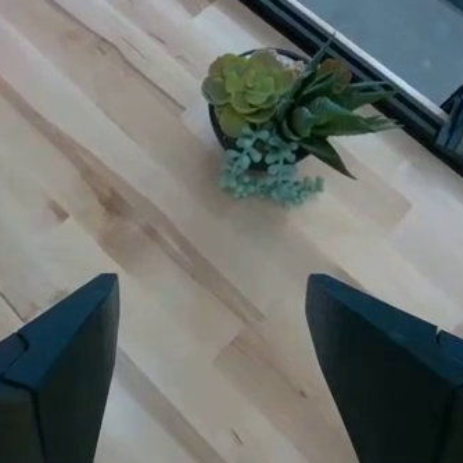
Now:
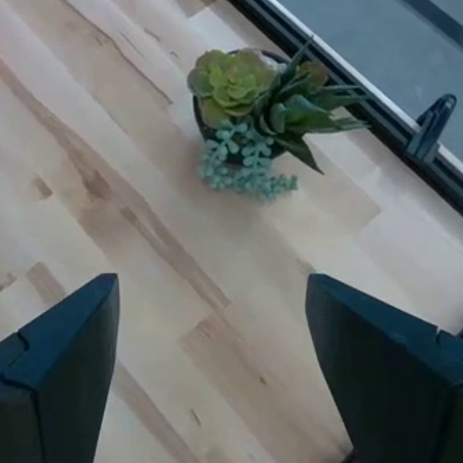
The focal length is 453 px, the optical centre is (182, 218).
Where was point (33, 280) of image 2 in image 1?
hidden
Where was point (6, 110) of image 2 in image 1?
[13, 131]
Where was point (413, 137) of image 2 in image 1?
[442, 127]
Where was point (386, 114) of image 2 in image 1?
[413, 106]
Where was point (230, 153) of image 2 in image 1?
[253, 161]
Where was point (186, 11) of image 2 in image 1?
[190, 10]
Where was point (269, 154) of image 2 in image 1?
[294, 160]
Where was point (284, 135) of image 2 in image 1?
[310, 139]
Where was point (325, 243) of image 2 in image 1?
[356, 245]
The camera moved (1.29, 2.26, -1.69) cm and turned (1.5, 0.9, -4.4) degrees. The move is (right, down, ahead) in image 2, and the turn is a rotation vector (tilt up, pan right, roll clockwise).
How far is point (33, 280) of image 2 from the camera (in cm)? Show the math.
Match in image 1: hidden, so can't triangulate
Depth ≈ 38.4 cm
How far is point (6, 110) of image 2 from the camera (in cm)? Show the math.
Match in image 1: (13, 131)
Lens distortion: small
Corrected for the turn = (13, 131) rotated by (-1.5, -0.9, 4.4) degrees = (12, 130)
Parallax in y = 130 - 110 = 20 px
Pixels from centre = 130 - 218 = -88 px
Depth = (focal length · move down - pixels from centre · move ahead) / parallax = (453 · 2.26 - (-88) · (-1.69)) / 20 = (1023.78 - 148.72) / 20 = 875.06 / 20 = 43.8 cm
